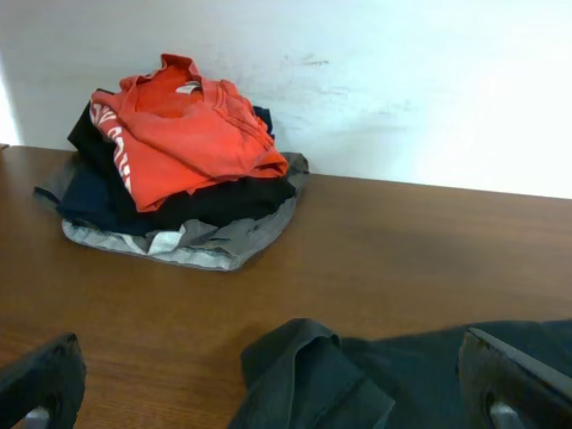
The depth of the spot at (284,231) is 47.6 cm.
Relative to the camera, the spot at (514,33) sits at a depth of 51.2 cm.
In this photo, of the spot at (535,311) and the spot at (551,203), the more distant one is the spot at (551,203).
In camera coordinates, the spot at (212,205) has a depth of 40.0 cm.
